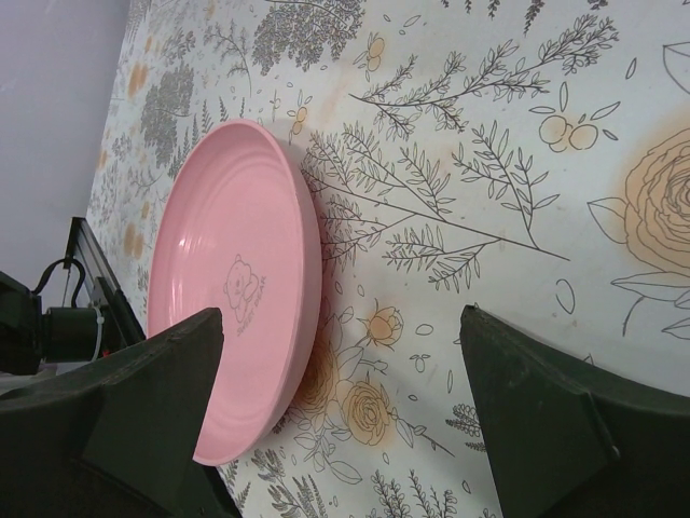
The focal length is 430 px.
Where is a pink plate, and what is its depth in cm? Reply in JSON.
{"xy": [238, 248], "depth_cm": 27.4}
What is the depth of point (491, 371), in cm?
11.8
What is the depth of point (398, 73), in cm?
19.2
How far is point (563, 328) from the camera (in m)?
0.129
